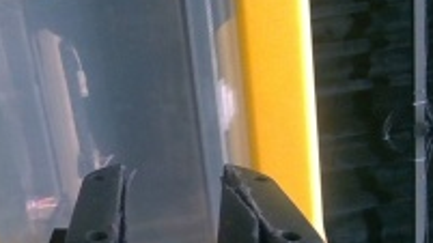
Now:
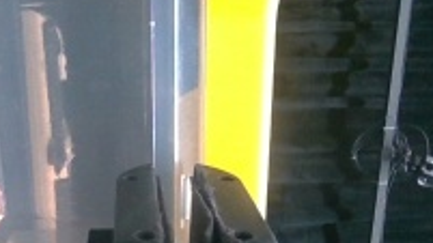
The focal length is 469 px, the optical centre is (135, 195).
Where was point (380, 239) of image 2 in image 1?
[424, 218]
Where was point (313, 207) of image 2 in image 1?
[350, 193]
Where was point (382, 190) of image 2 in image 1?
[420, 167]
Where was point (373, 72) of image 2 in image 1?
[395, 48]
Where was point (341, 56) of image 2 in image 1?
[359, 38]
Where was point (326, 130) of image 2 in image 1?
[353, 113]
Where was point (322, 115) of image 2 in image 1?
[346, 99]
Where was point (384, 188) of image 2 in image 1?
[422, 164]
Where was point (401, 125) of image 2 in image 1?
[432, 98]
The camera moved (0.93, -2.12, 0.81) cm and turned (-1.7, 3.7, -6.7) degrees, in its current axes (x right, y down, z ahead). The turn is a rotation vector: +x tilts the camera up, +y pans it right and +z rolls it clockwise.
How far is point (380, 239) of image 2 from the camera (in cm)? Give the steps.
Match in image 1: (424, 218)
Lens distortion: small
With the camera's turn undone = (424, 218) rotated by (1.7, -3.7, 6.7) degrees = (380, 234)
Disparity in y = 234 - 239 = -5 px, too small to triangulate
Depth by eye ≈ 207.5 cm
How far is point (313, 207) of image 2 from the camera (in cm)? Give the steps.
Match in image 1: (350, 193)
Lens distortion: small
With the camera's turn undone = (350, 193) rotated by (1.7, -3.7, 6.7) degrees = (314, 202)
Disparity in y = 202 - 207 = -5 px, too small to triangulate
Depth by eye ≈ 203.6 cm
